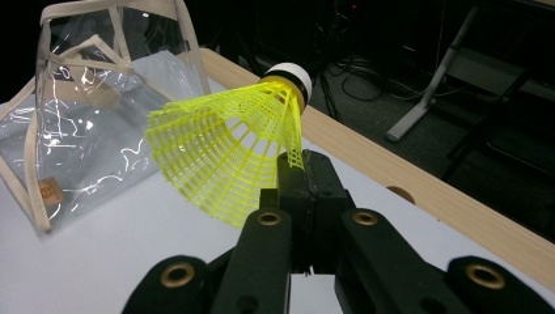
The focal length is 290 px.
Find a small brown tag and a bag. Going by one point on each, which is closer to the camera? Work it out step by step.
Small brown tag: pixel (51, 191), depth ≈ 32.1 cm
Bag: pixel (118, 46), depth ≈ 42.3 cm
Compare the depths: 32.1 < 42.3
Closer to the camera: small brown tag
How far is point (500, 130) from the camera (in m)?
0.88
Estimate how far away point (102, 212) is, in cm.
33.5
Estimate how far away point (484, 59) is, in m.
1.29
